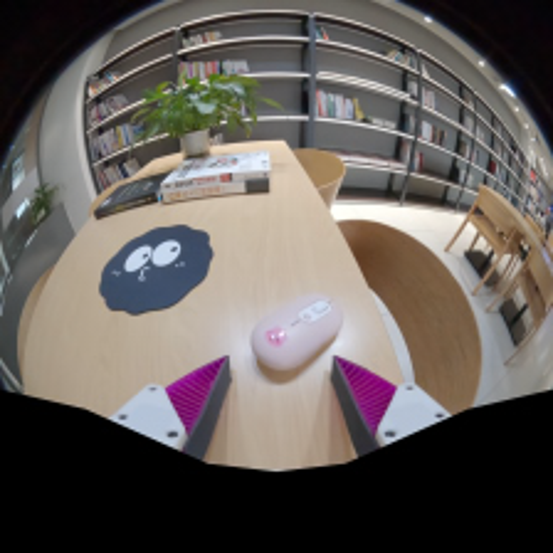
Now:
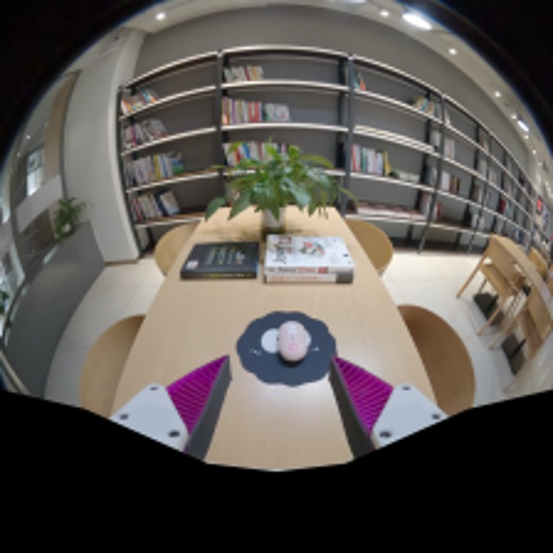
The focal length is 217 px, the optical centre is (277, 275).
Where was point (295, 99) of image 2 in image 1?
[255, 55]
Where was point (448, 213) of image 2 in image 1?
[431, 165]
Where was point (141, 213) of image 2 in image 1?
[107, 183]
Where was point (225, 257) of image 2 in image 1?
[135, 189]
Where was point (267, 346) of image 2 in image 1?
[130, 265]
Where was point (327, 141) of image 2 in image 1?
[290, 90]
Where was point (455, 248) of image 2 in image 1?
[442, 203]
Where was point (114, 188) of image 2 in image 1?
[82, 165]
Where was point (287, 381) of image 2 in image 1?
[131, 306]
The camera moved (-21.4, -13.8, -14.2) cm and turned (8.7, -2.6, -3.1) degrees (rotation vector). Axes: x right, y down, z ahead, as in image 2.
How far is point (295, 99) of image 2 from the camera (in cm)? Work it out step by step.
Match in image 1: (255, 55)
Lens distortion: too large to triangulate
Depth ≈ 152.9 cm
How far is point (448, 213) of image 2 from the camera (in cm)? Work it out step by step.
Match in image 1: (431, 165)
Lens distortion: too large to triangulate
Depth ≈ 219.8 cm
